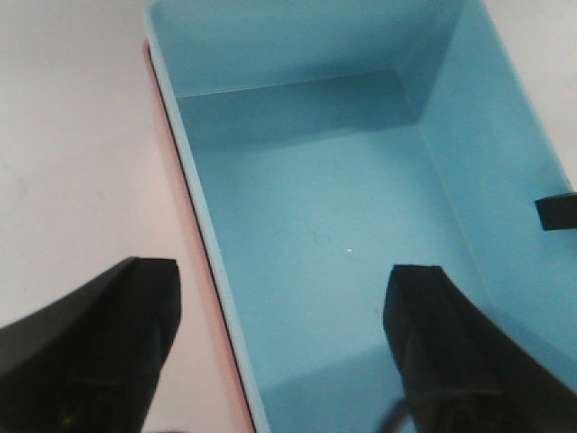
closest between the spot at pixel (132, 278) and the spot at pixel (473, 31) = the spot at pixel (132, 278)
the blue floor seen at (334, 225) z distance from camera = 33.9 cm
the spot at pixel (412, 56) observed depth = 37.6 cm
the spot at pixel (349, 186) depth (from camera) = 35.3 cm
the spot at pixel (40, 395) depth = 6.4 cm
the spot at pixel (313, 19) z-depth = 30.4 cm
3D dist the spot at pixel (40, 395) to the blue floor seen at (334, 225) = 28.6 cm
